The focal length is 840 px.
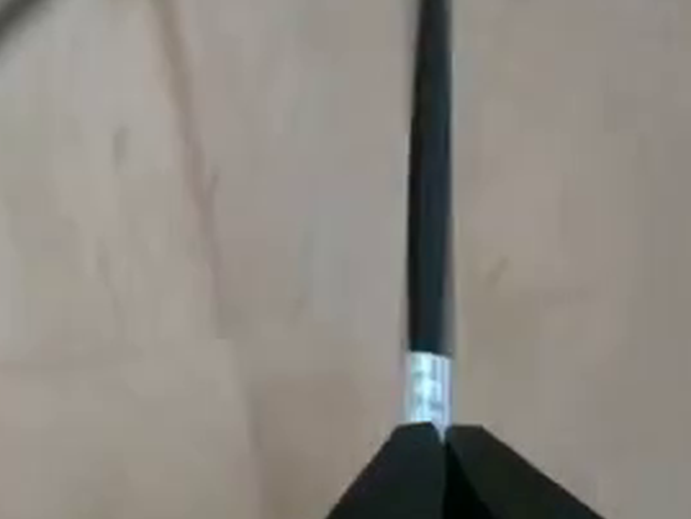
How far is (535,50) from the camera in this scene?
17.9cm

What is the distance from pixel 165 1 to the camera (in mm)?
170

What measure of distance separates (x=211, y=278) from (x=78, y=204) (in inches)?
1.14

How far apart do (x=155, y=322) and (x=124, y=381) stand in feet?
0.040

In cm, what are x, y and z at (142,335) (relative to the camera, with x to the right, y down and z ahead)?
(-3.8, 1.4, 15.4)

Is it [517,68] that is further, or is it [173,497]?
[517,68]

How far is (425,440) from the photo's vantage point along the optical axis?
9.6 cm

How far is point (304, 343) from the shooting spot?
0.517 ft

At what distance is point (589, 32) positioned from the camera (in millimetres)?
182

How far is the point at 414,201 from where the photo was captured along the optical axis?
0.167 m

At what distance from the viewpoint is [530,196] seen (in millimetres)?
171

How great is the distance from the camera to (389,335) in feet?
0.525

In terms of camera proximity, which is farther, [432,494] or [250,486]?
[250,486]

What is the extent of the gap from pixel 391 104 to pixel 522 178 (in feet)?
0.101

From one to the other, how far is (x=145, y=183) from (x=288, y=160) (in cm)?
2.8

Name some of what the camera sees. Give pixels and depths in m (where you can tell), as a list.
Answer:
- silver ferrule [425,394]
- thin dark brush [430,129]: 0.171 m

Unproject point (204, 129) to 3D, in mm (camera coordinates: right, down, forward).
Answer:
(-28, -25, 165)

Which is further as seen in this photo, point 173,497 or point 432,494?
point 173,497
